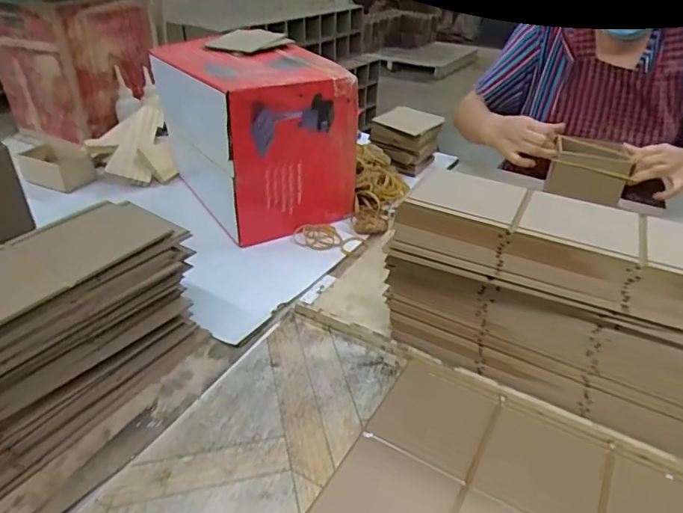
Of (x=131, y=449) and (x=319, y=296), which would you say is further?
(x=319, y=296)

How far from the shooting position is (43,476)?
46.2cm

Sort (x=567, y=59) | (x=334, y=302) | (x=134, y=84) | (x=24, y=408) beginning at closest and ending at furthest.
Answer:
(x=24, y=408), (x=334, y=302), (x=567, y=59), (x=134, y=84)

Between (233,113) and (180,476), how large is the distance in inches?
17.89

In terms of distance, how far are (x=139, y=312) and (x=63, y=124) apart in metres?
0.84

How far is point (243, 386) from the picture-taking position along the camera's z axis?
55.7 cm

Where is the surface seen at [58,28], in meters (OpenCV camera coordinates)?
(-0.575, -0.464, 1.013)

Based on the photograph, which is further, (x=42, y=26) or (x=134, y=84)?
(x=134, y=84)

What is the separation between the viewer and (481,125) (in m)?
0.92

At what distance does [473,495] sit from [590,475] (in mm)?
118

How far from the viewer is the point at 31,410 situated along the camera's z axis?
18.10 inches

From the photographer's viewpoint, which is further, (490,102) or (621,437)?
(490,102)

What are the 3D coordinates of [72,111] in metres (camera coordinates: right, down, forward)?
(-0.607, -0.328, 1.125)

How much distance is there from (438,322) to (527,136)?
1.427 ft

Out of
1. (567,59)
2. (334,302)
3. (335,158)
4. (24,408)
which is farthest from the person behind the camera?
(567,59)

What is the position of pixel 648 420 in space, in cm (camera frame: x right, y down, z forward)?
(29.9, 16.0, 48.5)

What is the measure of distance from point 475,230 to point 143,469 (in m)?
0.38

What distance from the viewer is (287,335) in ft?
2.05

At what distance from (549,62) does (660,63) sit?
196 millimetres

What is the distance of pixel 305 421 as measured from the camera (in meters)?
0.52

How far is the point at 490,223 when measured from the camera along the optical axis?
47.1cm

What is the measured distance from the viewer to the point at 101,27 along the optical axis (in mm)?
1070

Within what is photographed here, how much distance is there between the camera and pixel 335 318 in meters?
0.64
